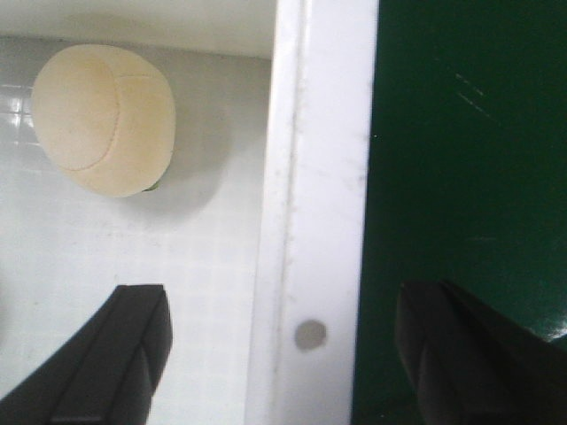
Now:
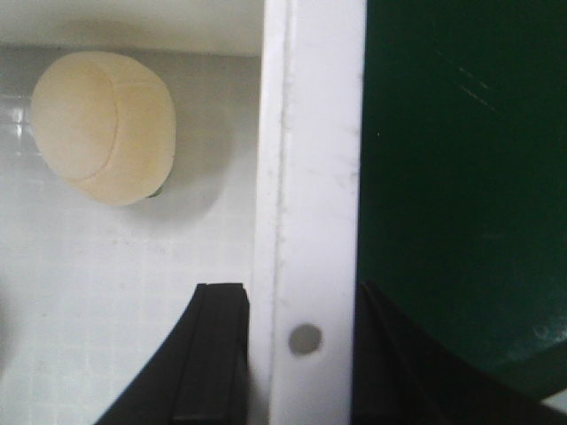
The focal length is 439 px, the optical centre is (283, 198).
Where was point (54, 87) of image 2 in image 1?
[56, 77]
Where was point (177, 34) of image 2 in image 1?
[180, 29]
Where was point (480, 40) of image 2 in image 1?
[478, 48]
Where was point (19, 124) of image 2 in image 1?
[17, 113]
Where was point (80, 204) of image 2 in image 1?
[76, 195]
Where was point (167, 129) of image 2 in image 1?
[167, 124]
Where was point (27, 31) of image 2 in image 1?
[29, 21]
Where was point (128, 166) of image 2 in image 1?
[126, 158]
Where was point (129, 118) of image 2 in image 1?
[130, 111]
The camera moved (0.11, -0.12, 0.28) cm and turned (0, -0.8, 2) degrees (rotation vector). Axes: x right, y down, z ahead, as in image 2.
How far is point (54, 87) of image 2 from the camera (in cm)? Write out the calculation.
Same point in image 1: (56, 77)
Lens distortion: small
With the camera's turn undone = (56, 77) rotated by (0, 0.8, -2) degrees = (60, 86)
Shift in x = 60 - 54 = 6 px, too small to triangulate
Depth ≈ 20.9 cm
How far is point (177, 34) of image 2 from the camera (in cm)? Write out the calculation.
Same point in image 1: (180, 29)
Lens distortion: small
With the camera's turn undone = (180, 29) rotated by (0, 0.8, -2) degrees = (181, 33)
Shift in x = 181 - 177 = 4 px, too small to triangulate
Depth ≈ 23.7 cm
